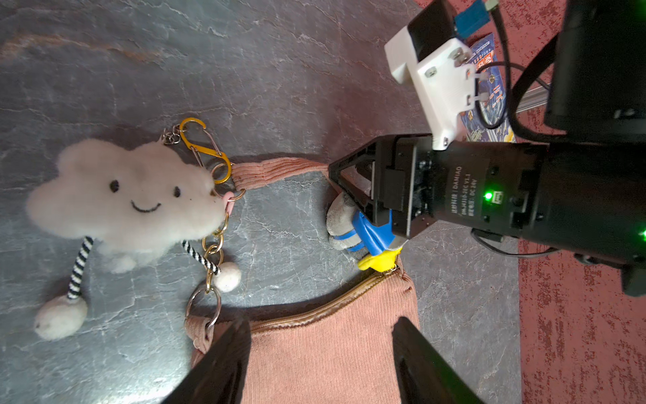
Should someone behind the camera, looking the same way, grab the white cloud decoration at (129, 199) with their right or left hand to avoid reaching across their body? Left
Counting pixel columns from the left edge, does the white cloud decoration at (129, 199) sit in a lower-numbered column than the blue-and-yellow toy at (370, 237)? Yes
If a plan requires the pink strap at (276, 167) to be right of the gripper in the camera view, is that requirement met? No
